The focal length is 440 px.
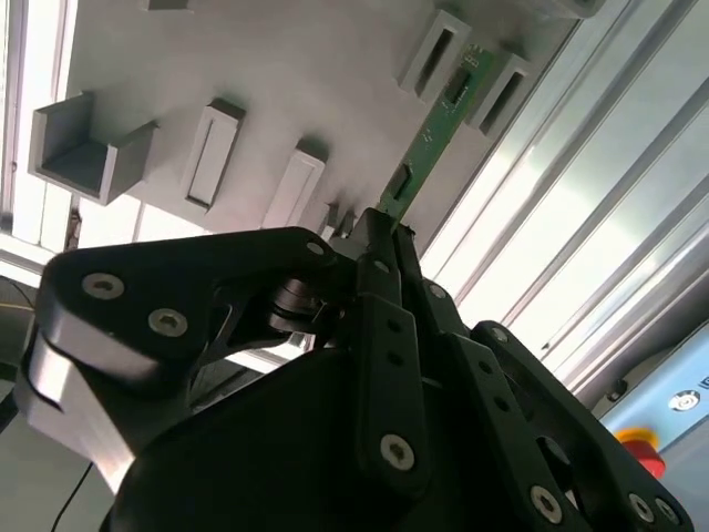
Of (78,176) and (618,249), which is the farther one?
(618,249)

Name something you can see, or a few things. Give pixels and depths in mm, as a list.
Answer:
- grey fixture plate [278,78]: 213 mm

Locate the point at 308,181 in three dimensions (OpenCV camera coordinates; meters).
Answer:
(-0.023, -0.042, 0.229)

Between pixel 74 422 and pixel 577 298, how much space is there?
28.3cm

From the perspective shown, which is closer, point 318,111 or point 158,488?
point 158,488

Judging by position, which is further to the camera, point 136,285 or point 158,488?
point 136,285

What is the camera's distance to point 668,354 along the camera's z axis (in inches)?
10.70

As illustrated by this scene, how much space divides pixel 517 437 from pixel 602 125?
203mm

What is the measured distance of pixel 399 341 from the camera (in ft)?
0.300

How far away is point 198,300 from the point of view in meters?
0.082

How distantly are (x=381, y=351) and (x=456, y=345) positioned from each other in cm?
2.5

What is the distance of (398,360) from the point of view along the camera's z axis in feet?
0.283

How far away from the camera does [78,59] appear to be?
8.41 inches

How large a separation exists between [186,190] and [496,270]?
188 millimetres

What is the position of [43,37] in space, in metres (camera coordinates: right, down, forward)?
(-0.154, -0.112, 0.216)

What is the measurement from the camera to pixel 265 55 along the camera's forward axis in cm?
20.8

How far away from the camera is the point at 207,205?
0.241 meters

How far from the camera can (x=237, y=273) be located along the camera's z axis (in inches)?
3.71
